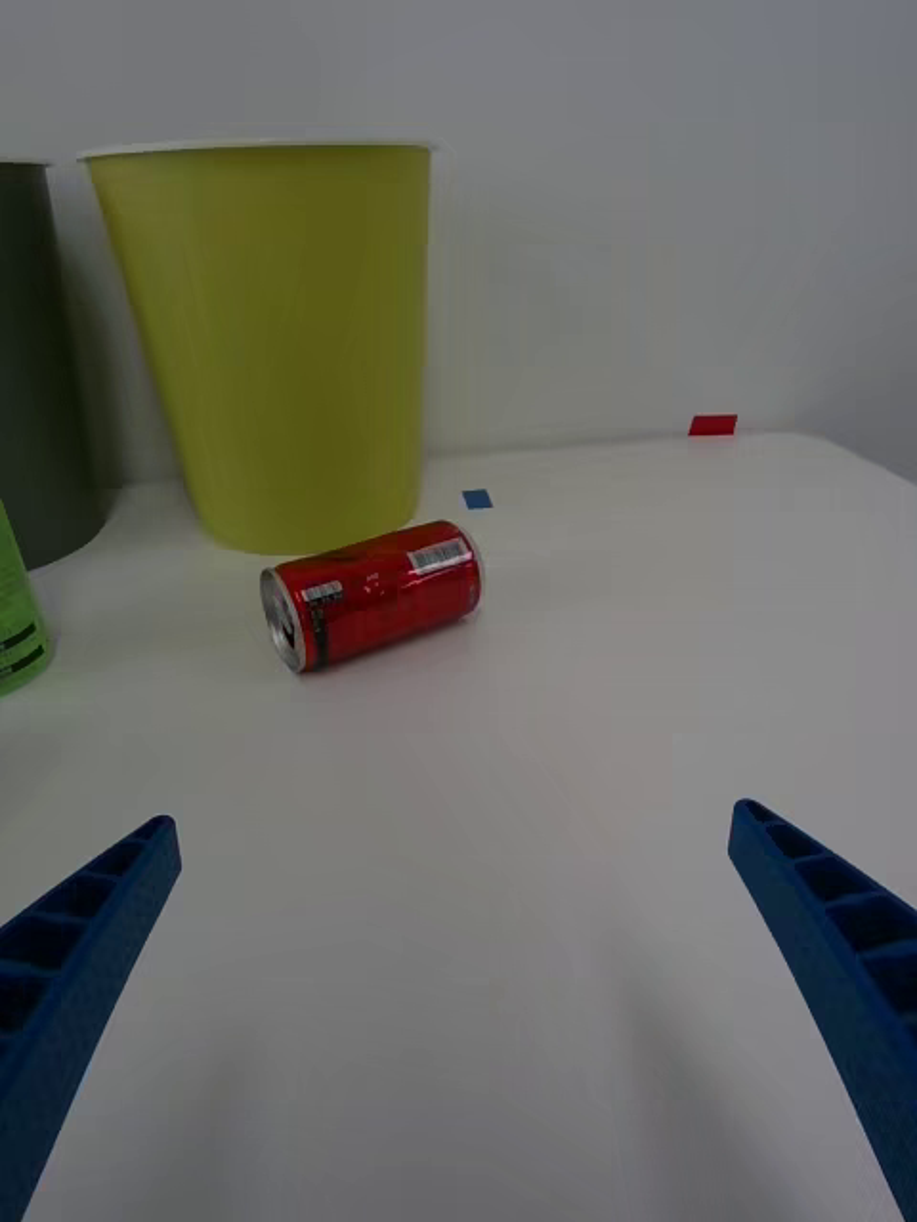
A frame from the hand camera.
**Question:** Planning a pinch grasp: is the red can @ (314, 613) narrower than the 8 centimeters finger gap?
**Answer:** yes

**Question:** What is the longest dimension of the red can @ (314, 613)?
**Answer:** approx. 11.1 centimeters

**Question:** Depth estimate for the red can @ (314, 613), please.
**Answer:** approx. 34.5 centimeters

